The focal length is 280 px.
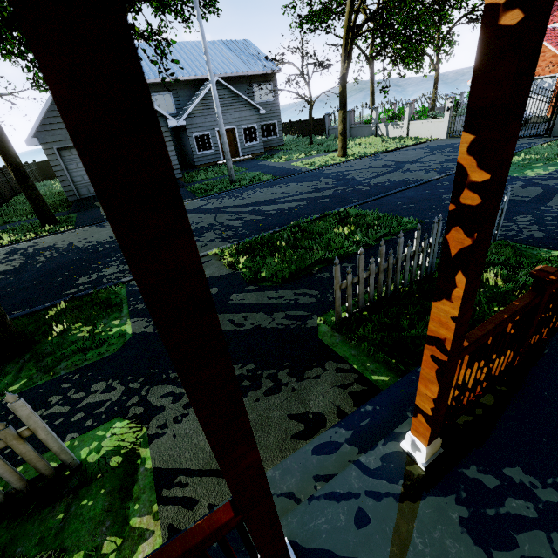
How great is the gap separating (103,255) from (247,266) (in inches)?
198

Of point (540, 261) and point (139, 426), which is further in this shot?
point (540, 261)

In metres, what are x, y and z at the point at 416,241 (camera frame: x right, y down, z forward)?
(2.02, -0.56, 4.10)

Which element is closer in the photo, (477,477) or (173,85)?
(477,477)

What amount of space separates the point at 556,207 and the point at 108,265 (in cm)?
1136

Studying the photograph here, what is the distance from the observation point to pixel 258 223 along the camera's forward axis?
896cm

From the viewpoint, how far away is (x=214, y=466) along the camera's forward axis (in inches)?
100

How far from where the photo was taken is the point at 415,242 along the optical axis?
4.12m

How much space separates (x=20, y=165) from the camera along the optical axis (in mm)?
11242

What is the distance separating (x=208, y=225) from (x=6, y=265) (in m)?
6.28

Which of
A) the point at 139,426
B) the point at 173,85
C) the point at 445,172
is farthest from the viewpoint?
the point at 173,85

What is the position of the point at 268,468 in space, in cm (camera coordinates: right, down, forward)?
(-9, 167, 245)

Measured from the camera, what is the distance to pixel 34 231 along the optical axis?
11.4 meters

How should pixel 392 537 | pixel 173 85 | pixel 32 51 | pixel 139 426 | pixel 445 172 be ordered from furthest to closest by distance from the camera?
pixel 173 85, pixel 445 172, pixel 139 426, pixel 392 537, pixel 32 51

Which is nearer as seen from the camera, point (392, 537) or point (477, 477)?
point (392, 537)

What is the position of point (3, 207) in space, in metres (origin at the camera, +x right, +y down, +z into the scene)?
(-16.07, -4.14, 16.25)

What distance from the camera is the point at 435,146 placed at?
56.7 ft

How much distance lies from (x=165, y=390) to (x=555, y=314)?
13.6ft

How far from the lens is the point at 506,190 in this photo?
8.19m

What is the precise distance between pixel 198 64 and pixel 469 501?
2899cm

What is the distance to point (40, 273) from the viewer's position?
25.3ft

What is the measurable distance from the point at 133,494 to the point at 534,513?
9.67 feet

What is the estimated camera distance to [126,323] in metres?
4.91
